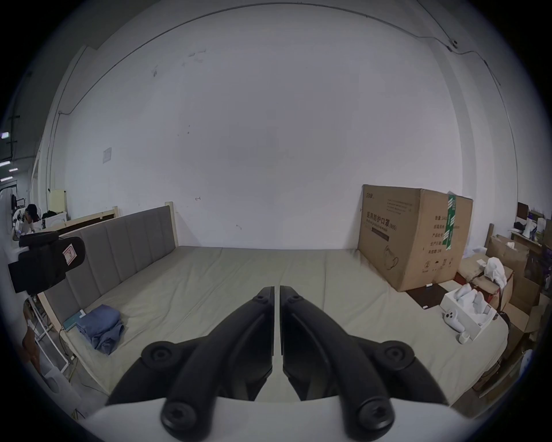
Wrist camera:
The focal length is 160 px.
What's the distance from my viewpoint to pixel column 224, row 218?
Depth: 119.9 cm.

How far away does the green sheet @ column 209, row 285 sit from the point where this was shot?
The depth is 72.8 cm.

How far does pixel column 281, row 142 lie from the point of view of this shot?
Roughly 105.6 cm from the viewpoint.

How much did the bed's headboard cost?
Can't tell from the photo.

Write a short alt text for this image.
A wide-angle view over a robot's black gripper shows a bed with a plain sheet against a white wall.

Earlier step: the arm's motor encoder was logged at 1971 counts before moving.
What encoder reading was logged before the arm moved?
1971 counts

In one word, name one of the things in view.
Bed

